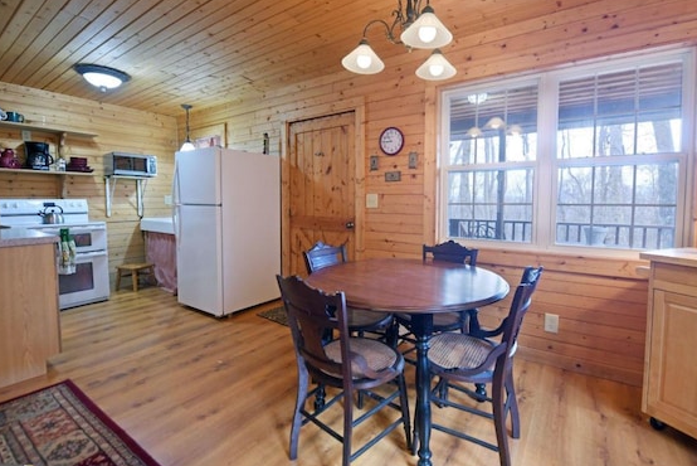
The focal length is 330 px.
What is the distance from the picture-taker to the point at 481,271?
6.53 feet

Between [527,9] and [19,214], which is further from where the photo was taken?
[19,214]

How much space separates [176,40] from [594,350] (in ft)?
13.1

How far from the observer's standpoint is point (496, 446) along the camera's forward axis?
4.84 feet

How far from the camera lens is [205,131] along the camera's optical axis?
16.0 ft

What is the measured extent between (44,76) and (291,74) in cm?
264

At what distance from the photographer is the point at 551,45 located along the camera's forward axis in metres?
2.22

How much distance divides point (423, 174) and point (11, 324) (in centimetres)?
308

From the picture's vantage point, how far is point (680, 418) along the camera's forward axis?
5.14 ft

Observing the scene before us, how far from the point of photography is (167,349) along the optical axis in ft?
9.10

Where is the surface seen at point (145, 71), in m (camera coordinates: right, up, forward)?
(-2.08, 1.67, 3.46)

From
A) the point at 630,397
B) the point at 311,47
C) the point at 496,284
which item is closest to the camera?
the point at 496,284

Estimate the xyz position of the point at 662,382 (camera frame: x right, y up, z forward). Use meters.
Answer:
(1.60, -0.76, 1.63)

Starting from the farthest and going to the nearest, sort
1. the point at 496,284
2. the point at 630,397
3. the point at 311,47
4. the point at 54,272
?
1. the point at 311,47
2. the point at 54,272
3. the point at 630,397
4. the point at 496,284

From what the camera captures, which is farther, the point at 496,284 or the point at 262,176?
the point at 262,176

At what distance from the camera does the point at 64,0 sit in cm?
227

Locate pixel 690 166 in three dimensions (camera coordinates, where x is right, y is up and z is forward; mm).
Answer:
(2094, 407, 1906)

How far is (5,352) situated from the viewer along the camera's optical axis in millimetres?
2243

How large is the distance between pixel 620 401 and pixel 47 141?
241 inches

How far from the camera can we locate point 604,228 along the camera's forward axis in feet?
7.26

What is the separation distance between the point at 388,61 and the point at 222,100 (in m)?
2.49

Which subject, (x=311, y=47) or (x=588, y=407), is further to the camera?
(x=311, y=47)

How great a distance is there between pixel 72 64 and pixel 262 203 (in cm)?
222
